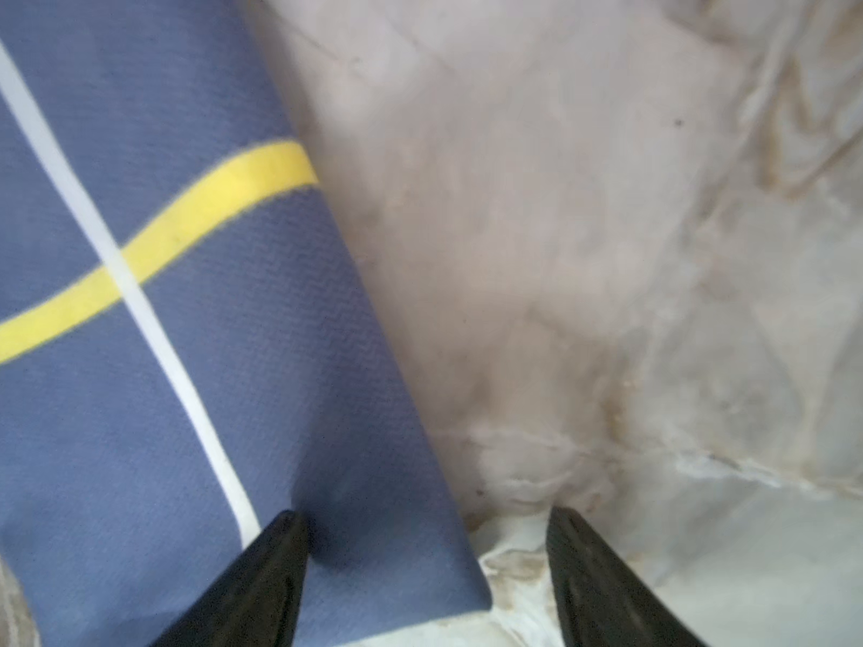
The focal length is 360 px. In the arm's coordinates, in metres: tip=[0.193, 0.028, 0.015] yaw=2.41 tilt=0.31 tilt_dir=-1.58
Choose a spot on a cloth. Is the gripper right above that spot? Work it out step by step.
Cloth: at (162, 387)
Spot straight below the gripper: (431, 529)
Error right in the picture ≈ -0.070 m
Error up in the picture ≈ 0.034 m
Picture right, in the arm's axes = (cos(yaw), sin(yaw)) = (cos(2.41), sin(2.41)) = (-0.744, 0.668)
Picture up, in the arm's axes = (-sin(yaw), cos(yaw)) = (-0.668, -0.744)
Move = error right × picture right + error up × picture up = -0.070 × (-0.744, 0.668) + 0.034 × (-0.668, -0.744) = (0.029, -0.072) m
Target = tip + move = (0.193, 0.028) + (0.029, -0.072) = (0.222, -0.044) m
Length of the move = √(0.029² + (-0.072)²) = 0.078 m
Lined up (within 0.02 m)? 0.078 ≥ 0.02, so no
